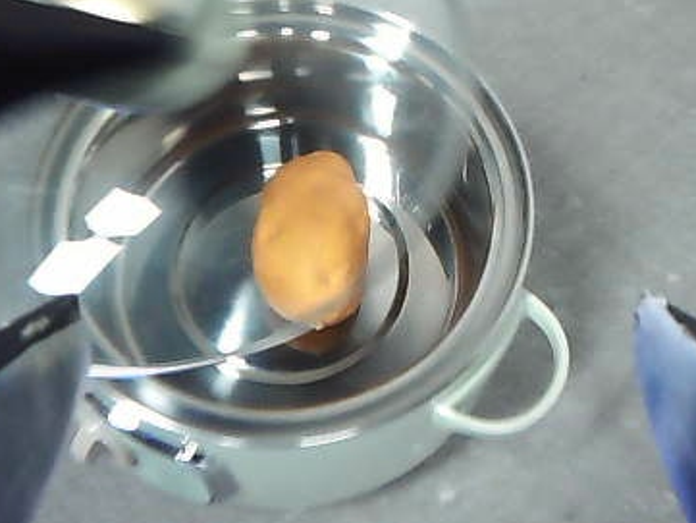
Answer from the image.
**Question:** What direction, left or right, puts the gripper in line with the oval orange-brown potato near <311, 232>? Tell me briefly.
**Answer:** Left, I think.

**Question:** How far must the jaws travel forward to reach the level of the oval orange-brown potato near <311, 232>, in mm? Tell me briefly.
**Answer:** 271 mm or so.

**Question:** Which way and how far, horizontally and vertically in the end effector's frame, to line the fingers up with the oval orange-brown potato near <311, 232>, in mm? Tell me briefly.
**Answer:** Shift 25 mm left and 123 mm down.

